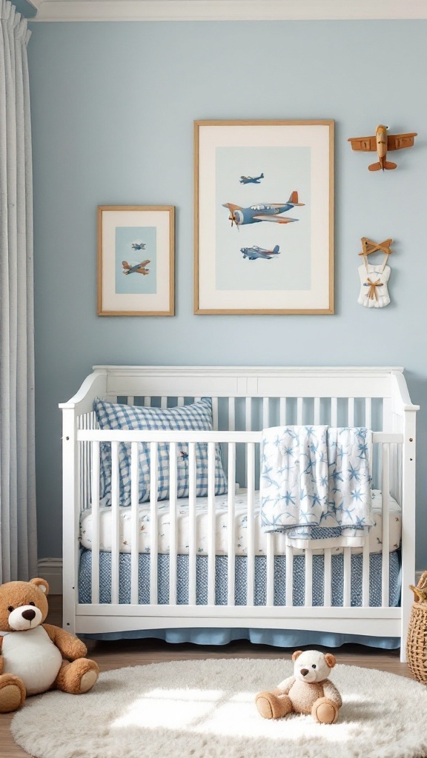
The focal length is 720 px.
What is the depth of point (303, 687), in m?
1.773
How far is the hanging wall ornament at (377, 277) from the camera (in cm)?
280.3
